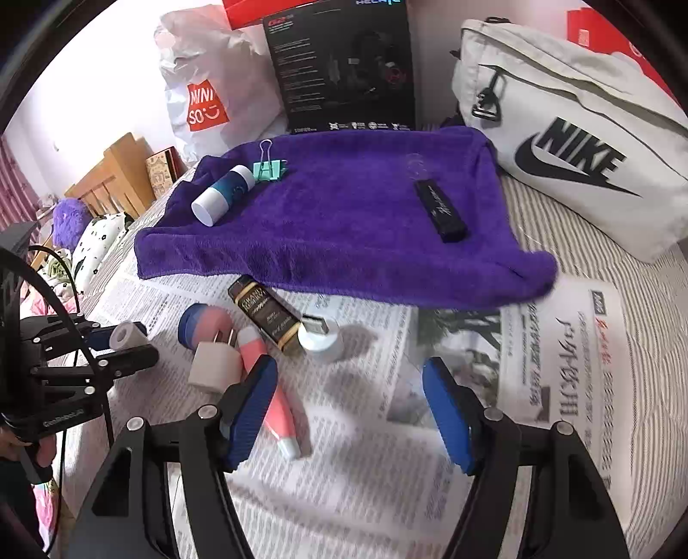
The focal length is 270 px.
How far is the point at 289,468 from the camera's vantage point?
0.116 metres

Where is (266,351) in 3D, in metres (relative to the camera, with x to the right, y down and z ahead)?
(-0.052, 0.036, 0.156)

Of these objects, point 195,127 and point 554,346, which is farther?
point 195,127

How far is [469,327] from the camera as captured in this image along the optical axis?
151mm

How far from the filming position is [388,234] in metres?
0.204

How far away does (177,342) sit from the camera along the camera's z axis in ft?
0.579

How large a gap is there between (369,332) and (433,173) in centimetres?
19.2

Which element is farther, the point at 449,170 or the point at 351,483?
the point at 449,170

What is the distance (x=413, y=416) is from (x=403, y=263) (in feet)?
0.273

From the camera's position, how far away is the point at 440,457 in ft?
0.359

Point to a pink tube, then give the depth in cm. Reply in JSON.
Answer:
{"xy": [279, 416], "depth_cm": 12.6}

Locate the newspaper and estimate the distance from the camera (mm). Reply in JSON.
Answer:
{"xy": [370, 465], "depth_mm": 113}

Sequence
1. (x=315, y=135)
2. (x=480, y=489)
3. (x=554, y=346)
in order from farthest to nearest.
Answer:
(x=315, y=135), (x=554, y=346), (x=480, y=489)

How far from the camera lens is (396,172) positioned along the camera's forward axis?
10.29 inches

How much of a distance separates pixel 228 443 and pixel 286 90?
1.464ft

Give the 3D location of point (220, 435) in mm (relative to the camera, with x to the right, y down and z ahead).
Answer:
(-41, 44, 67)

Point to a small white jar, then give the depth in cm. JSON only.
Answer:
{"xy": [320, 340], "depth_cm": 13.7}

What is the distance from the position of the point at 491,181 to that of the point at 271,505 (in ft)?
0.901

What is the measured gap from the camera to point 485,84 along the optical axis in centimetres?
18.7

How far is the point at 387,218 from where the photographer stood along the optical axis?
21.6cm
